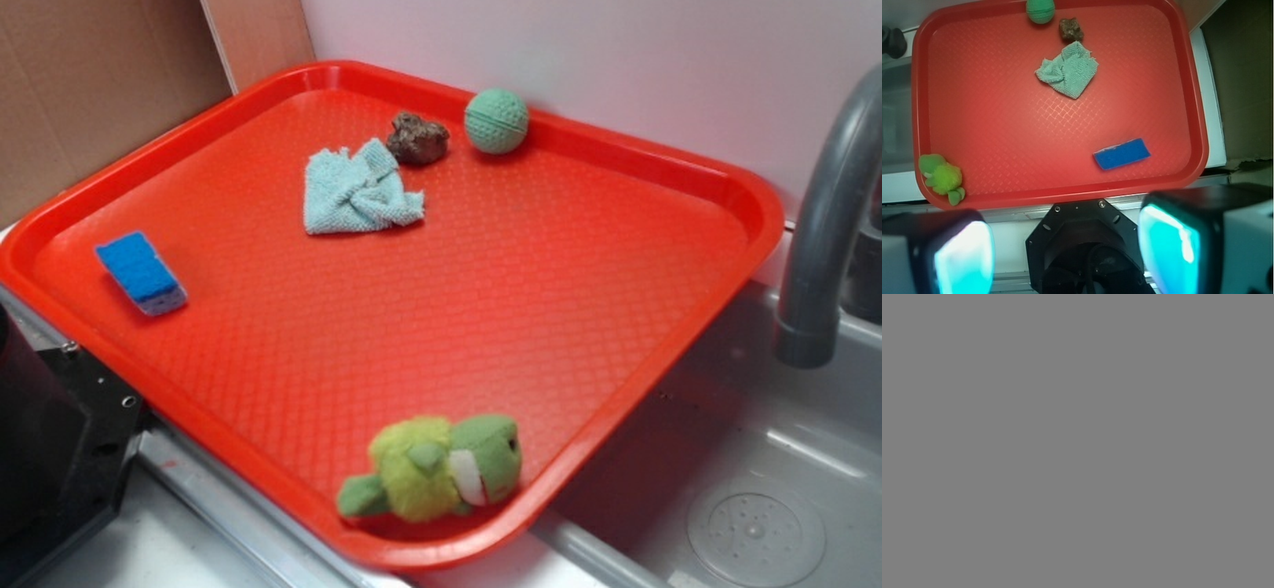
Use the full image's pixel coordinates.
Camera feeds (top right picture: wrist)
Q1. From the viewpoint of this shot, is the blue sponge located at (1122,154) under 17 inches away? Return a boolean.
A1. True

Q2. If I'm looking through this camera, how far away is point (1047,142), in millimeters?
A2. Roughly 280 millimeters.

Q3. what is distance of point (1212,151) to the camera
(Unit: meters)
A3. Roughly 0.295 meters.

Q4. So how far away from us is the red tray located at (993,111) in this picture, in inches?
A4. Roughly 11.0 inches.

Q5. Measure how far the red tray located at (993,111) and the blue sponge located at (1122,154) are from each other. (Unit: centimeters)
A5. Roughly 18.5 centimeters.

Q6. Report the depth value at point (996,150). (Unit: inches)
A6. Roughly 10.9 inches.

